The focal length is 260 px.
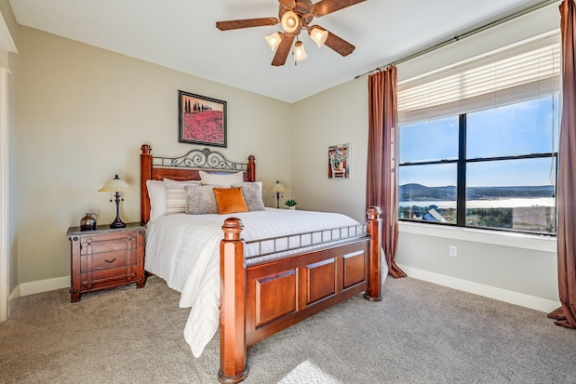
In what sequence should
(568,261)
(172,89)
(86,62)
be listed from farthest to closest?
1. (172,89)
2. (86,62)
3. (568,261)

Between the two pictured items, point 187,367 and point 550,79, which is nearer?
point 187,367

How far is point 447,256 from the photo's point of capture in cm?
304

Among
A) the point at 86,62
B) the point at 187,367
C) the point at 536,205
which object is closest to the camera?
the point at 187,367

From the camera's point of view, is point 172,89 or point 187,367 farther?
point 172,89

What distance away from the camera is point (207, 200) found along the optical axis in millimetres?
3078

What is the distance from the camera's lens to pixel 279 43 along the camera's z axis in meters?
2.29

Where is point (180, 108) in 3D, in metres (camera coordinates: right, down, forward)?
(-1.56, -1.21, 3.75)

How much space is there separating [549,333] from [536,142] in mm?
1709

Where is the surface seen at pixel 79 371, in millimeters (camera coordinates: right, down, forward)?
(-1268, 1092, 1587)

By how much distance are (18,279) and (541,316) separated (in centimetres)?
504

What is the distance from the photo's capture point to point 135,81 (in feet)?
11.1

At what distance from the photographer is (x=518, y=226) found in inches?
105

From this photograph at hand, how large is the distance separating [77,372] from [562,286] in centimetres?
361

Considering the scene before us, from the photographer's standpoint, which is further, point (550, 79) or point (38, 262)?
point (38, 262)

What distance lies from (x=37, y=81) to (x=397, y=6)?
377 centimetres

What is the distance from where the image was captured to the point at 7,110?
2.26 meters

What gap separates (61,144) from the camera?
2.93 meters

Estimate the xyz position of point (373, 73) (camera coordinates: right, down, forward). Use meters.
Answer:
(1.19, -1.64, 3.60)

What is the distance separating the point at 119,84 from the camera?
10.8 ft

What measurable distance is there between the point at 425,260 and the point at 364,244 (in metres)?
1.22

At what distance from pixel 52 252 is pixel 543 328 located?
15.7 ft

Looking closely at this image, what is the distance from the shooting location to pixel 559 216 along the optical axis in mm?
2172
